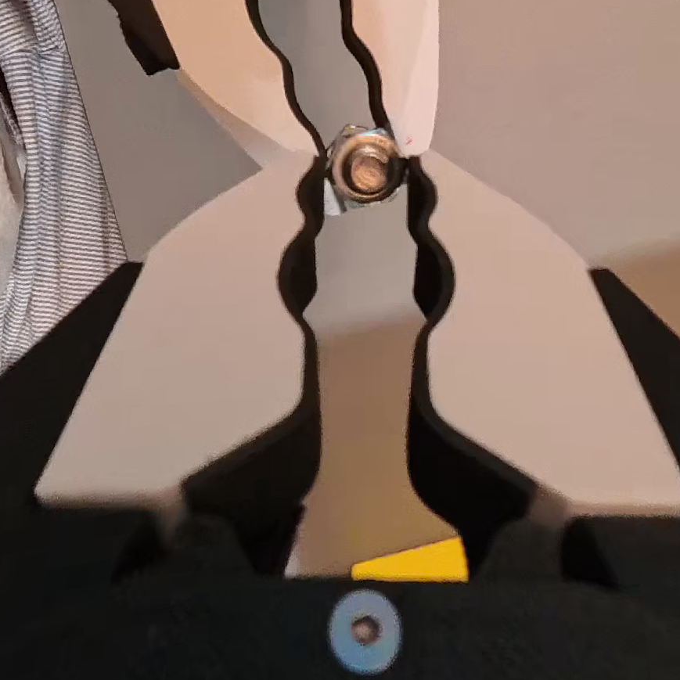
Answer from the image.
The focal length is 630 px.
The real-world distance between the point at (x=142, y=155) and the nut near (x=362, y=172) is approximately 18.8 centimeters.
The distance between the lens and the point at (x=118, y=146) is 28.4 centimeters.
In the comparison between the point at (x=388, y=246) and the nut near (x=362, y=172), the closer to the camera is the nut near (x=362, y=172).
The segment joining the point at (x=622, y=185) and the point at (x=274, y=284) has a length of 28.0 centimeters.
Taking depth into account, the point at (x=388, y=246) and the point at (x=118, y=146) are 13.8 centimeters apart.
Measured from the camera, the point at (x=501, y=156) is 30.0 centimeters away.
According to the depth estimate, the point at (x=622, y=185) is 31.1 centimeters from the camera.
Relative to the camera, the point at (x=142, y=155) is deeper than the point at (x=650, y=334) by 20.2 centimeters.
